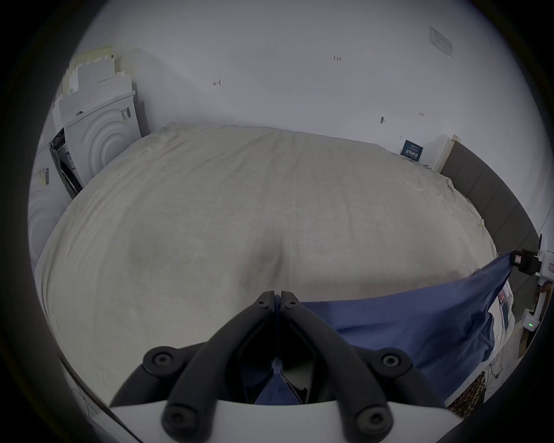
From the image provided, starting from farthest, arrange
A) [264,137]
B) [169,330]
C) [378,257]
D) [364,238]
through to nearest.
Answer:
[264,137], [364,238], [378,257], [169,330]

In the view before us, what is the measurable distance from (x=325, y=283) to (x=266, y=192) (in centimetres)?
23.9

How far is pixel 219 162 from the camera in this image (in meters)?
0.465

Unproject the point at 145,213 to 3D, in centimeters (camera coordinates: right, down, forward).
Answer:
(-30.7, -1.9, 30.0)

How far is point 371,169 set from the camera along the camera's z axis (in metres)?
0.544

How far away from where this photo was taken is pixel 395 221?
357 millimetres

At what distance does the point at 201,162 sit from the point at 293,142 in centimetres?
38.7

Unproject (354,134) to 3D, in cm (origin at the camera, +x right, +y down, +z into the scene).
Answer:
(46.5, -52.6, 82.5)

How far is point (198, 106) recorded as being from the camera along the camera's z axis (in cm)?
77.8

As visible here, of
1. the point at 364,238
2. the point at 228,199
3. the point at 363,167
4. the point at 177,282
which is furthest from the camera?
the point at 363,167

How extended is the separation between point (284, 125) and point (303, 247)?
82.8 centimetres

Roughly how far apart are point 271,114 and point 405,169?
78.5 centimetres

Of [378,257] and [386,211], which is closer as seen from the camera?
[378,257]

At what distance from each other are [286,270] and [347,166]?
0.449 m

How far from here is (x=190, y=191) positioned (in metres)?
0.362

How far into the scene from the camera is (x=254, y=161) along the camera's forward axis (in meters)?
0.475

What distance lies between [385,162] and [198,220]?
793 mm

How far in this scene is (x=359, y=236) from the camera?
1.025 ft

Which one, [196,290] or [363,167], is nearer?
[196,290]

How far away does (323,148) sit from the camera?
0.623m

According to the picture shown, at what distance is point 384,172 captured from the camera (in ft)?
1.813

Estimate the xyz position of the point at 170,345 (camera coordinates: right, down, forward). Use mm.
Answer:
(-150, 173, 152)

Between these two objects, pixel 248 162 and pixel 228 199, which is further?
pixel 248 162
